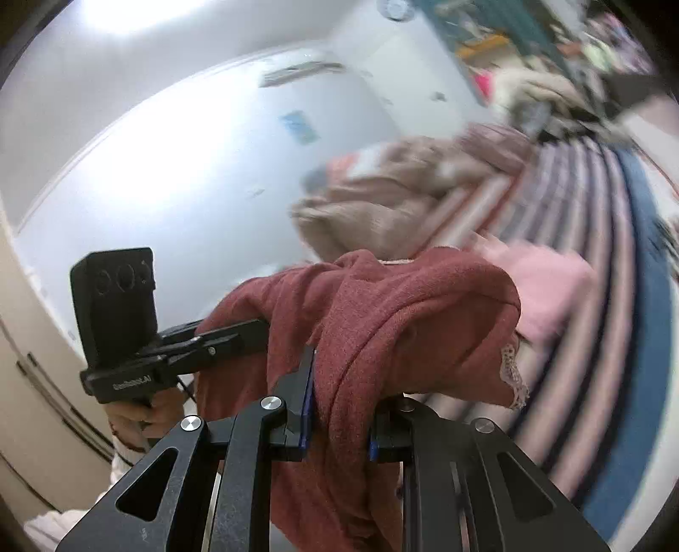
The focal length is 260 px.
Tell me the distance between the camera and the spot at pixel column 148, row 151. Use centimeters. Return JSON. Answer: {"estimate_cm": 174}
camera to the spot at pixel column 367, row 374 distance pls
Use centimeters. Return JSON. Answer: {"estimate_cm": 8}
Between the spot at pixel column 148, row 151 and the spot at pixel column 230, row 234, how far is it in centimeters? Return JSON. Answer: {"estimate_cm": 123}
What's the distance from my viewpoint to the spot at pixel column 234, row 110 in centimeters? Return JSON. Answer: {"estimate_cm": 207}
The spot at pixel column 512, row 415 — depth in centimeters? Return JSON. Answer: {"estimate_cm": 23}
